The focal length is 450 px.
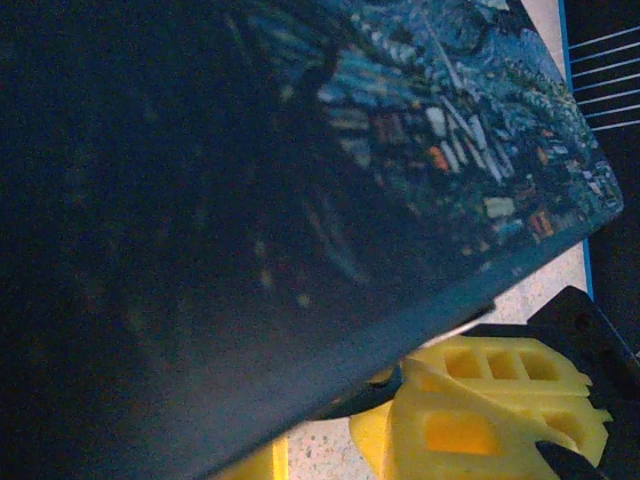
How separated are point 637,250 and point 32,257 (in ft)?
2.183

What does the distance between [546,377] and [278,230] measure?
0.372ft

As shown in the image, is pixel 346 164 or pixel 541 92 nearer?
pixel 346 164

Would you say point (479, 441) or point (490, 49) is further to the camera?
point (490, 49)

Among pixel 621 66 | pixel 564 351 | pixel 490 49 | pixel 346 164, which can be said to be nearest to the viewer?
pixel 346 164

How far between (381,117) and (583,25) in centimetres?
64.9

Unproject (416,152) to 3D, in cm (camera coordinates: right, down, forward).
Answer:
(1.4, -1.3, 6.5)

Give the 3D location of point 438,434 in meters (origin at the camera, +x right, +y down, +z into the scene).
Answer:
(0.018, 0.030, 0.069)

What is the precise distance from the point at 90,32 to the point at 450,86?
0.181 ft

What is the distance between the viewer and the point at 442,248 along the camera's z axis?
61mm

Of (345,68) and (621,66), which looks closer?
(345,68)

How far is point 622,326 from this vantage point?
1.875ft

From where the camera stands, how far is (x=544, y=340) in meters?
0.137

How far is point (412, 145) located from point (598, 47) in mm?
636

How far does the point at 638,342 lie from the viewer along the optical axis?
0.562 metres

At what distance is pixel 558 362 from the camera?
0.421 feet

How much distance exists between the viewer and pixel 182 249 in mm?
45

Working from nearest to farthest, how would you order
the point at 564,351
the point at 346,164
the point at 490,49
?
1. the point at 346,164
2. the point at 490,49
3. the point at 564,351

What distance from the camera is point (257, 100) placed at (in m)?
0.053

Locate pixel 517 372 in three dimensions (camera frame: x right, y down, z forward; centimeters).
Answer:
(5.5, 3.7, 12.4)

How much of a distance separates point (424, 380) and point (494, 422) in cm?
1.6

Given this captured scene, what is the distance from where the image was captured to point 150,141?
1.79 inches

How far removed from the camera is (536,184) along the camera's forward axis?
0.080m
